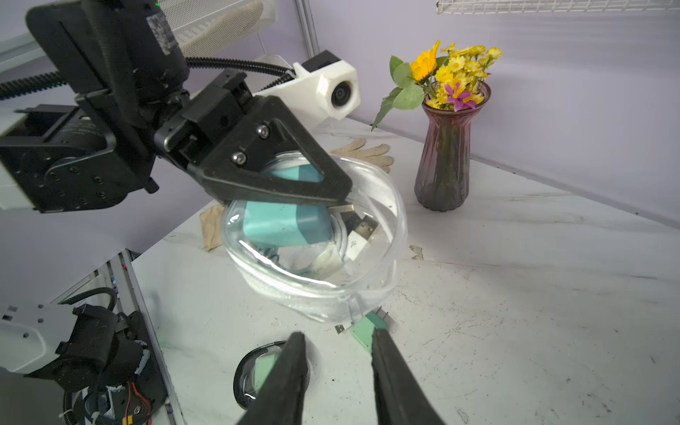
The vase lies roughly 16.2 inches from the fingertips.
